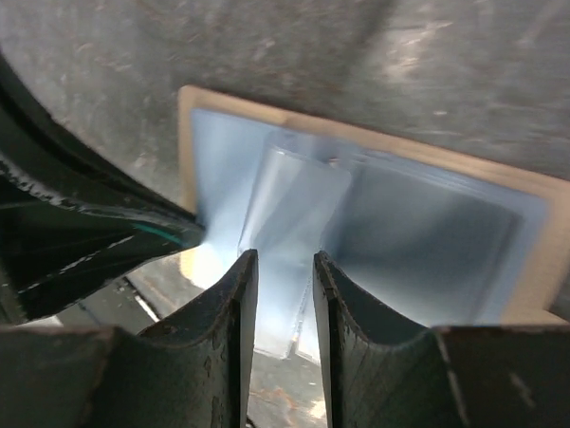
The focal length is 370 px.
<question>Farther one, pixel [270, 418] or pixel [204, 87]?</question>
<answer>pixel [270, 418]</answer>
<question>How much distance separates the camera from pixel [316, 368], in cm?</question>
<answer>about 18 centimeters</answer>
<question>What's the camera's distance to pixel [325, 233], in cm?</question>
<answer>about 15 centimeters</answer>
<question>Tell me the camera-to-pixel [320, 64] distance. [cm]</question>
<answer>about 13 centimeters</answer>
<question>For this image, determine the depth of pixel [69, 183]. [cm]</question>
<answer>about 12 centimeters</answer>
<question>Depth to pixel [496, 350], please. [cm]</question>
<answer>about 3 centimeters</answer>
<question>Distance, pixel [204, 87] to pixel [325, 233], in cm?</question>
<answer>about 9 centimeters</answer>
